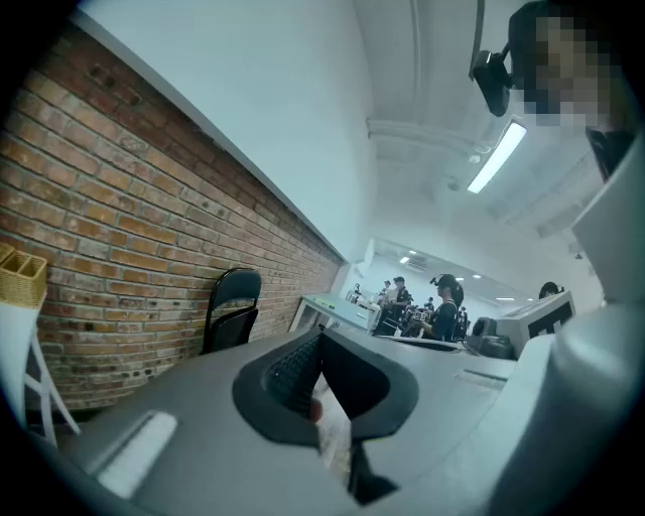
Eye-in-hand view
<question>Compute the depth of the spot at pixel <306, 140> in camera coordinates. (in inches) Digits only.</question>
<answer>28.0</answer>
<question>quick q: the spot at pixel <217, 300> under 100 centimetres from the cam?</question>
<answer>Yes</answer>
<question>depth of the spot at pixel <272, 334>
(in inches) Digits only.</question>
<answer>55.8</answer>
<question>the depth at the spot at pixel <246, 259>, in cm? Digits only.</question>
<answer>84.1</answer>
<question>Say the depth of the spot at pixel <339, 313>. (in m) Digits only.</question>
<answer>1.633</answer>
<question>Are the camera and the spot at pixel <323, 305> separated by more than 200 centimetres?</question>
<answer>No</answer>
